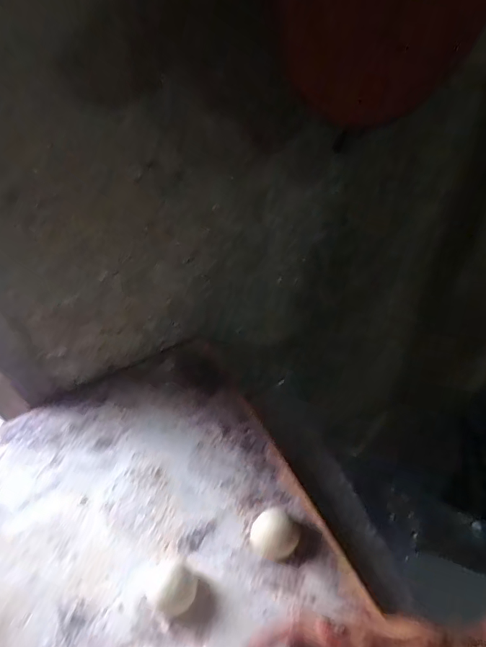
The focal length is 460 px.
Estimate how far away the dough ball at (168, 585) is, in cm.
40.3
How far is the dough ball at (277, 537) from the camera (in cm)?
42.4
